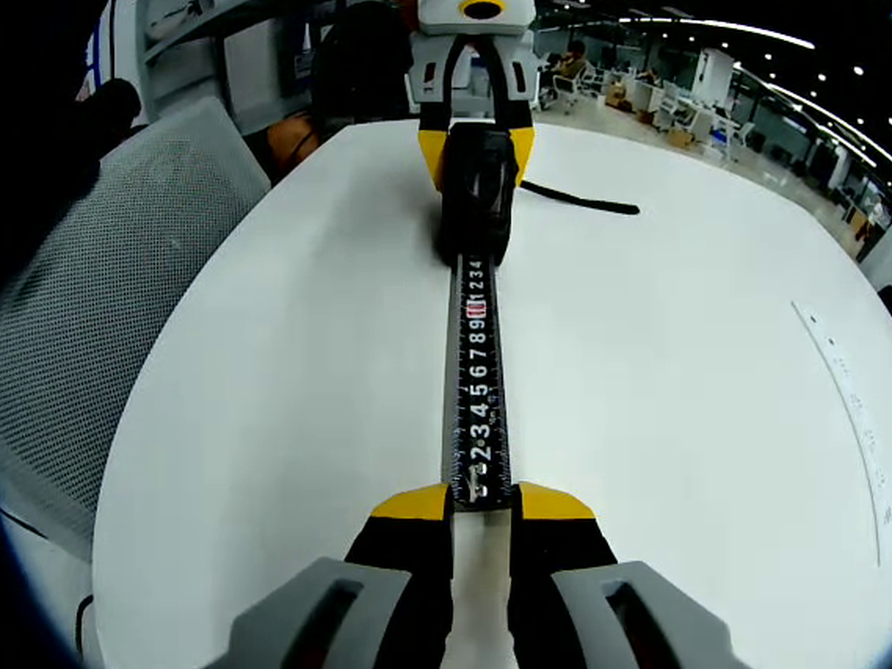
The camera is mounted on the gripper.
> Does the black strap at [607, 206] come after or before the image centre in a left-to-right scan? Answer in JSON.
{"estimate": "after"}
> Switching sharp focus from the black strap at [607, 206] to the black numbered blade at [482, 462], should the focus distance move farther or nearer? Answer in JSON.
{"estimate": "nearer"}
